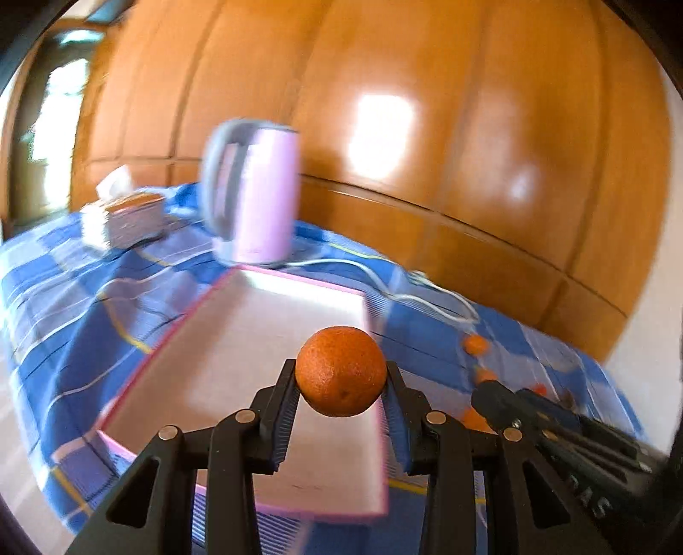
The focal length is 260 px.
Query: Measuring distance in pixels from the image's bottom edge, which of the orange fruit at (340, 372) or the pink kettle at (250, 184) is farther? Answer in JSON.
Result: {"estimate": "the pink kettle"}
Query: In a camera coordinate system whose z axis points into the scene, would the pink kettle at (250, 184) sit at a higher z than the orange fruit at (340, 372)? Answer in JSON.
Result: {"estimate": "yes"}
Query: With two side-by-side cameras at this spot, which would have the smaller pixel offset between views: the pink kettle at (250, 184) or the orange fruit at (340, 372)? Answer in JSON.
Result: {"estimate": "the pink kettle"}
Query: In the picture, is moving to the pink tray at (229, 349) from the centre a move towards or away from the left edge? Answer in JSON.
Result: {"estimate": "towards"}
Query: Tearing strips off a print of this image starting at its top, which of the orange fruit at (340, 372) or the pink kettle at (250, 184) is torn away first? Answer in JSON.
Result: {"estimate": "the pink kettle"}
